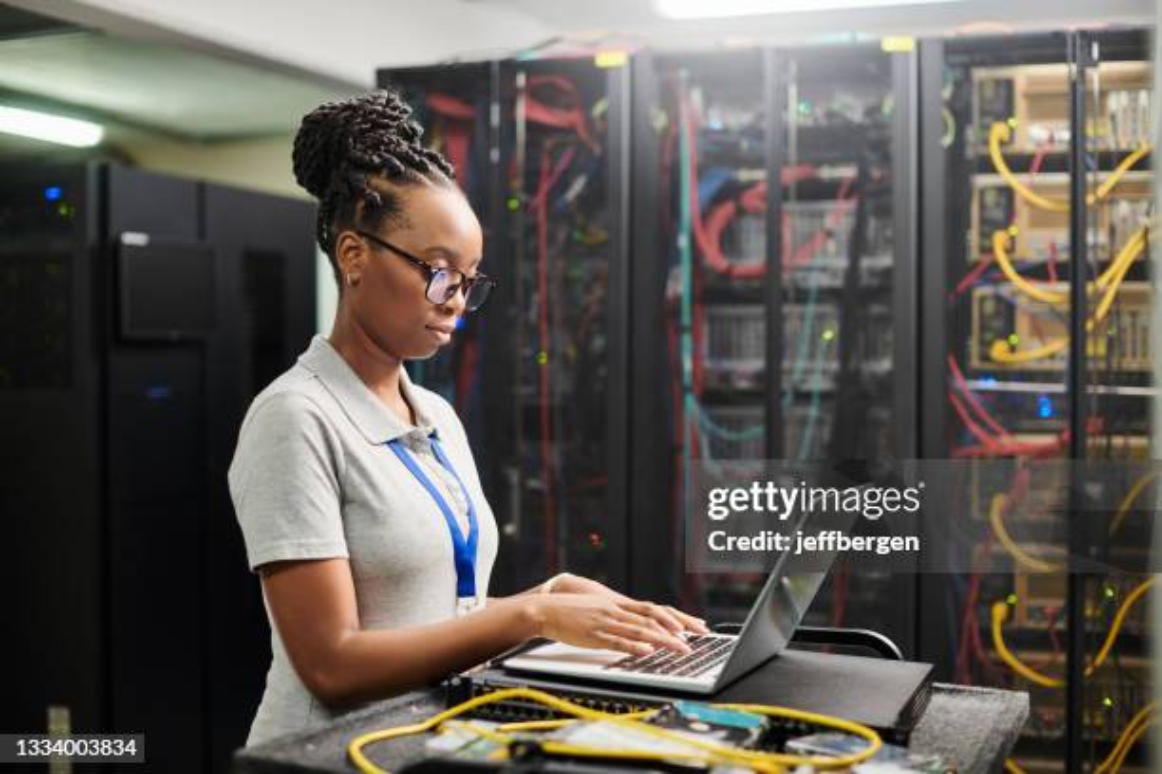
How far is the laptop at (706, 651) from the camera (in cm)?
125.8
